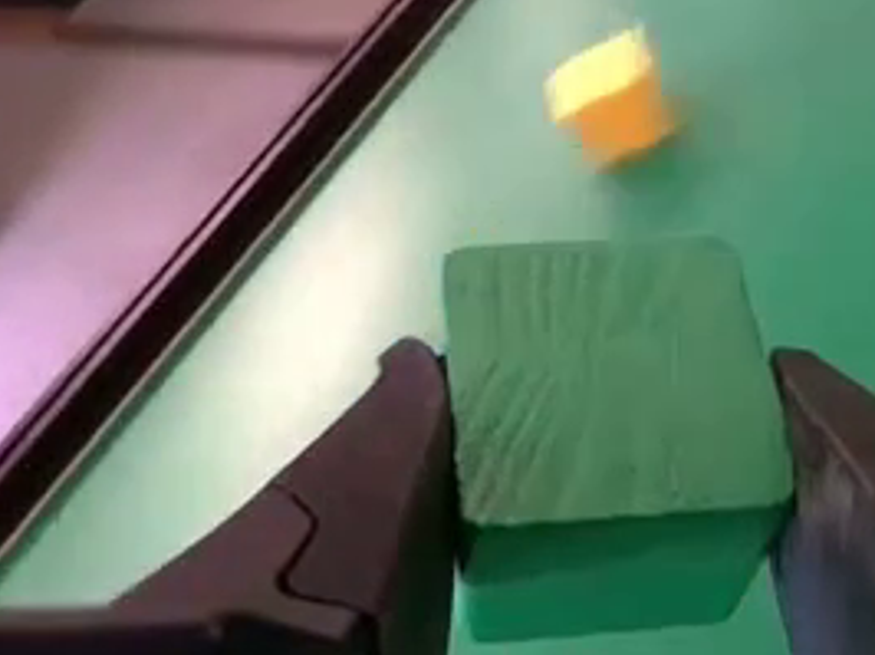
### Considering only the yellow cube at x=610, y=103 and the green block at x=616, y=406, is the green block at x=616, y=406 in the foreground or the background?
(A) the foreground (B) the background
(A) the foreground

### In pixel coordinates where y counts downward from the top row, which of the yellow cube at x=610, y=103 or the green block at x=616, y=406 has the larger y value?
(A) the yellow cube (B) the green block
(B) the green block

